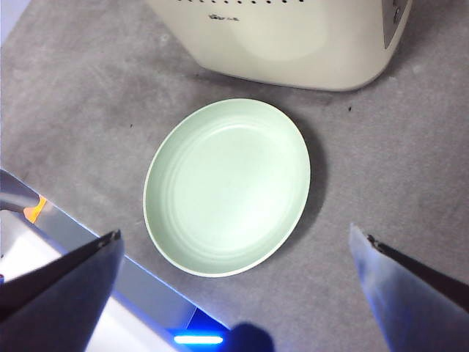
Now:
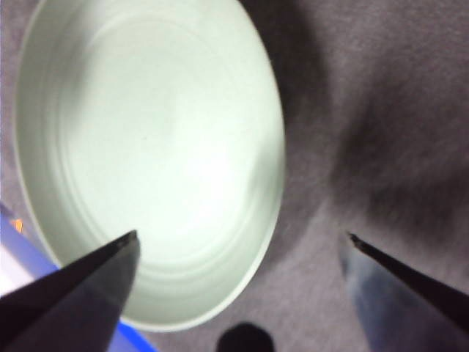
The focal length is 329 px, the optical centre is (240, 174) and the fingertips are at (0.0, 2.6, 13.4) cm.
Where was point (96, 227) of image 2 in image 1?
[181, 232]
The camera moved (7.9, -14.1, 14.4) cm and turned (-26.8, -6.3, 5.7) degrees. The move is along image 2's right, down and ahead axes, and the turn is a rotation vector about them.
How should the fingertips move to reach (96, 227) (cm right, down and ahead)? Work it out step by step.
Match in image 1: (181, 232)
Lens distortion: small
With the camera's turn undone = (181, 232) rotated by (26.8, 6.3, -5.7) degrees = (216, 79)
Parallax in y = 79 - 227 = -148 px
Pixels from centre = 79 - 174 = -95 px
Depth = (focal length * move down - pixels from centre * move ahead) / parallax = (329 * (-14.1) - (-95) * 14.4) / (-148) = (-4638.9 - (-1368)) / (-148) = -3270.9 / (-148) = 22.1 cm
Right of the camera = (x - centre x) * depth / focal length = (96 - 240) * 22.1 / 329 = -9.7 cm
Down from the camera = (y - centre y) * depth / focal length = (227 - 174) * 22.1 / 329 = 3.6 cm
Offset = (right, down, depth) - fingertips = (-9.7, 3.6, 22.1) - (0.0, 2.6, 13.4) = (-9.7, 1.0, 8.7) cm
Is that point where the fingertips would close? no
